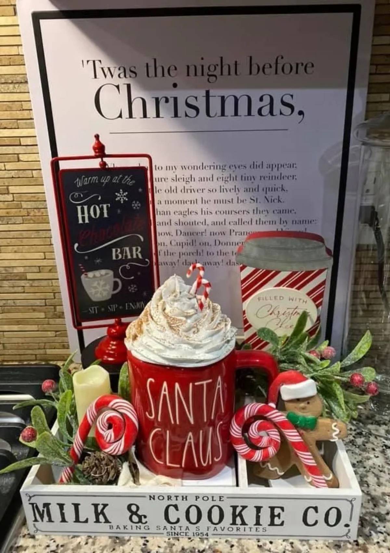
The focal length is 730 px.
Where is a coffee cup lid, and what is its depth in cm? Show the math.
Position in the image: (284, 251)
Opposite edges: (237, 250), (331, 252)
Apparent span = sqrt((331 - 237)^2 + (252 - 250)^2) = 94 px
True span ≈ 10.0 cm
Distance = focal length * true span / apparent span = 730 * 10.0 / 94 = 77.7 cm
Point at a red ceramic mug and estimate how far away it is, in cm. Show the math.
Position in the image: (188, 412)
Opposite edges: (144, 464), (241, 350)
Apparent span = sqrt((241 - 144)^2 + (464 - 350)^2) = 150 px
True span ≈ 13.2 cm
Distance = focal length * true span / apparent span = 730 * 13.2 / 150 = 64.2 cm
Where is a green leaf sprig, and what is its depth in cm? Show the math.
Position in the image: (321, 368)
Opposite edges: (262, 328), (366, 401)
Apparent span = sqrt((366 - 262)^2 + (401 - 328)^2) = 127 px
True span ≈ 12.3 cm
Distance = focal length * true span / apparent span = 730 * 12.3 / 127 = 70.7 cm
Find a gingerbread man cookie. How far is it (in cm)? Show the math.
Position in the image: (296, 431)
Opposite edges: (290, 370), (307, 481)
Apparent span = sqrt((307 - 290)^2 + (481 - 370)^2) = 112 px
True span ≈ 9.9 cm
Distance = focal length * true span / apparent span = 730 * 9.9 / 112 = 64.5 cm
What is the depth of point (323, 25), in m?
0.72
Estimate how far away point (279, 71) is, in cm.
73.7
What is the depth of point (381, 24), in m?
0.72
